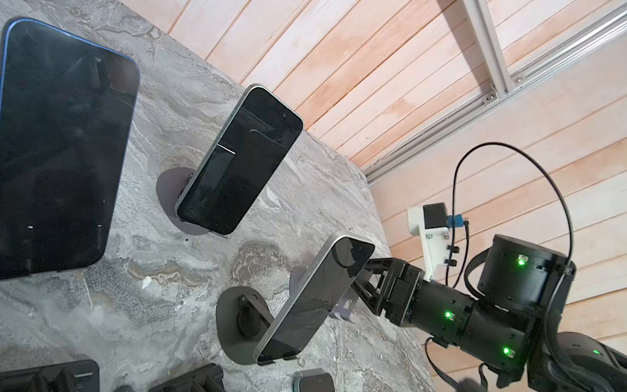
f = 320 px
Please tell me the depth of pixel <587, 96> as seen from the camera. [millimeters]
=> It's about 685 millimeters away.
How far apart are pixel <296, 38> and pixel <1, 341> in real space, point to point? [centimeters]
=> They're about 52.3 centimeters apart.
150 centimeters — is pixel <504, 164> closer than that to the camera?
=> yes
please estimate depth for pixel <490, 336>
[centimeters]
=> Looks like 31.7 centimeters.
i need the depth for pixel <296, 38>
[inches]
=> The camera is 21.8 inches from pixel <296, 38>.
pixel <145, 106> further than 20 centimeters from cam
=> yes
